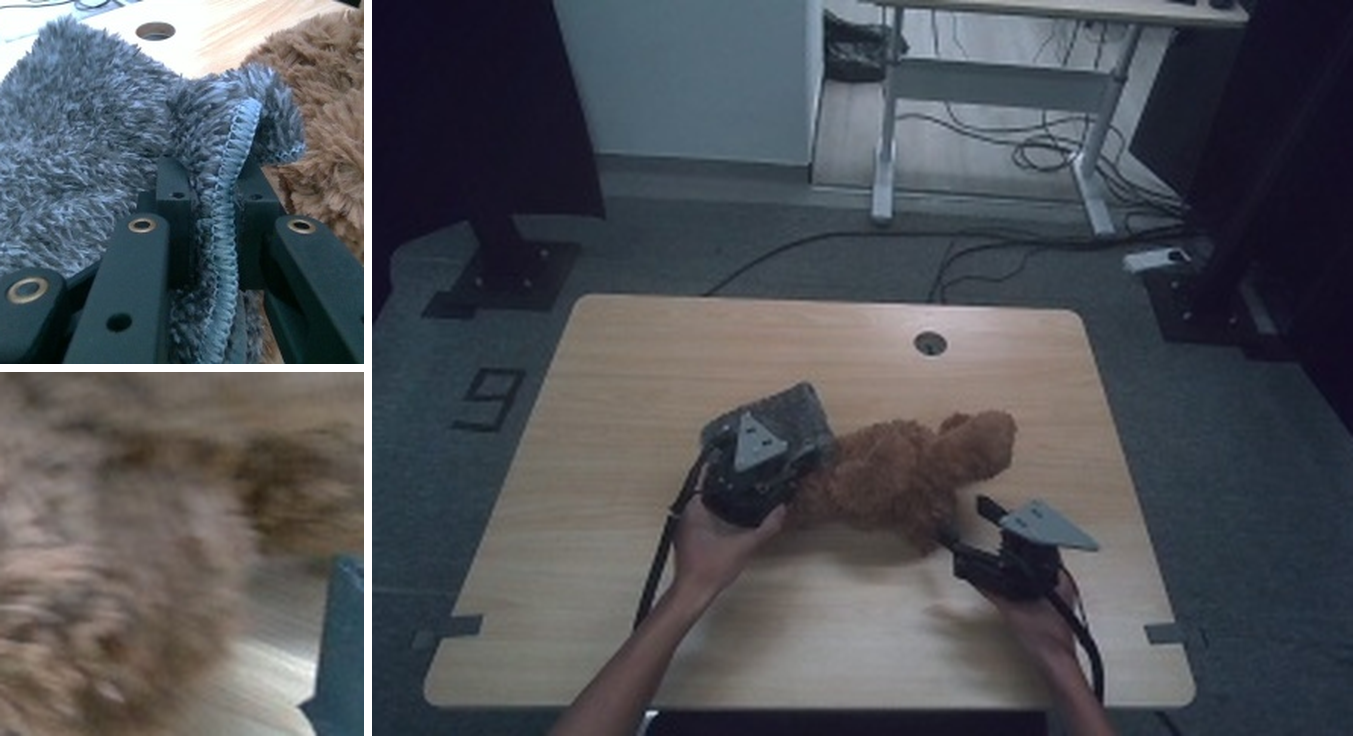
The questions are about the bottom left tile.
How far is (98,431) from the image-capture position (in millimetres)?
99

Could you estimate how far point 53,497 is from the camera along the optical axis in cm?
9.1

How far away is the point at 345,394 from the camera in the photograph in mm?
81

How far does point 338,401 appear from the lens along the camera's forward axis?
0.082 metres

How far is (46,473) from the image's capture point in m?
0.090

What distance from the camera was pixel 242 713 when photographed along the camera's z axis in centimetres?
17.2

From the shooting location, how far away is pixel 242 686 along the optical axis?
0.178 meters

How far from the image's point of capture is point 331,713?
0.098 m
